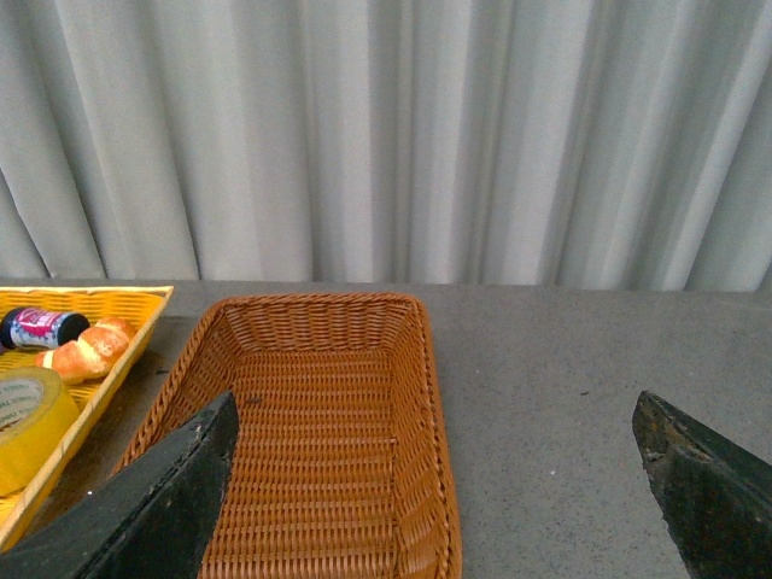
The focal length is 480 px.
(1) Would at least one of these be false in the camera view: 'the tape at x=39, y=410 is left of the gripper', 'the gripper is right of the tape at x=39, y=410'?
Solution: No.
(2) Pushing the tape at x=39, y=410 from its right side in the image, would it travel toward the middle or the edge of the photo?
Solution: The edge.
